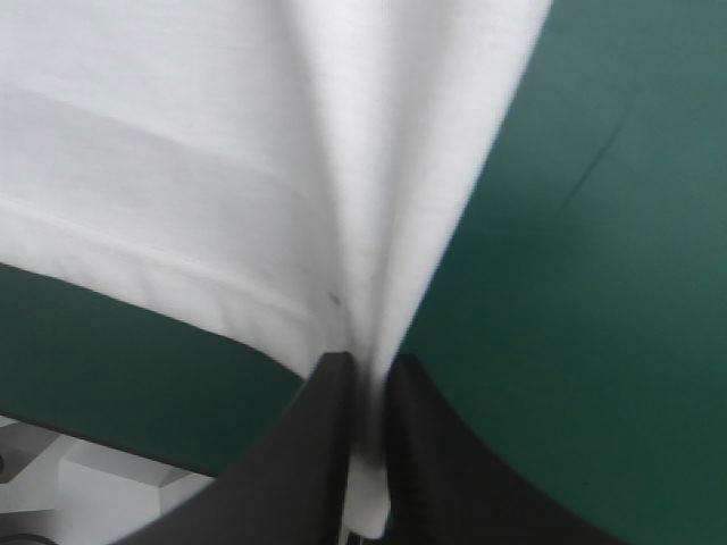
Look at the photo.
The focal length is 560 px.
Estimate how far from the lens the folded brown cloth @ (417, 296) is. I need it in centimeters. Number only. no folded brown cloth in view
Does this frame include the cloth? yes
